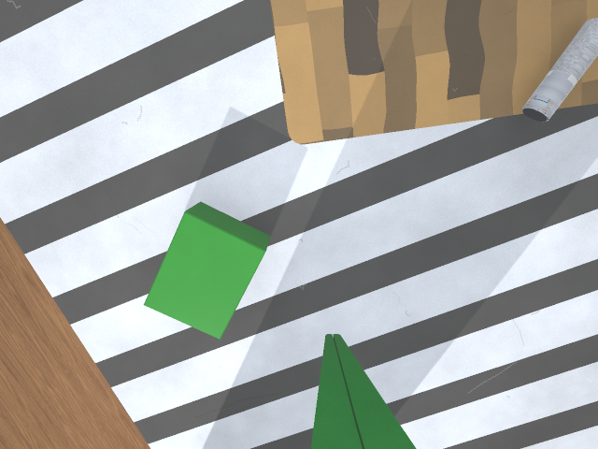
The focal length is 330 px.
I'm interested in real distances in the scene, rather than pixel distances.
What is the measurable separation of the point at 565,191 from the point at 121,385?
31.6 cm

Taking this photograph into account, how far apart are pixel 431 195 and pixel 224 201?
0.407 ft

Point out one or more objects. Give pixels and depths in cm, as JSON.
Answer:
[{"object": "block", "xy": [206, 269], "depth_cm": 17.9}, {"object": "battery", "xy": [564, 73], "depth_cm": 16.8}]

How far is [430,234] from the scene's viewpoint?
204 mm

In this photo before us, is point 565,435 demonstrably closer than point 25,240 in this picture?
No

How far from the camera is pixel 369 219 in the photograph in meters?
0.202

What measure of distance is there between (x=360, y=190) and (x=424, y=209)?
0.041m

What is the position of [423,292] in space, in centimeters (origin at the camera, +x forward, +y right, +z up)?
(21.4, 8.1, -4.4)

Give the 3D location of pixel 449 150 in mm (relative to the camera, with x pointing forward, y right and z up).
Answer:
(191, 87, 43)

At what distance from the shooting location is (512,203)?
19.9 centimetres

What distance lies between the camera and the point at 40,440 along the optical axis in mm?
1078

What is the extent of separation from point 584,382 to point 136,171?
1.076 feet

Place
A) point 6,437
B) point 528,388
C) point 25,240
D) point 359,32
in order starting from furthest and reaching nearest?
point 6,437
point 528,388
point 25,240
point 359,32

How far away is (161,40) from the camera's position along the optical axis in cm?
17.8

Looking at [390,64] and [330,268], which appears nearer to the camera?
[390,64]

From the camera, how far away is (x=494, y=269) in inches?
8.25

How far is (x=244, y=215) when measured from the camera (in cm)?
20.2

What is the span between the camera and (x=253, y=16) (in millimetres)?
175
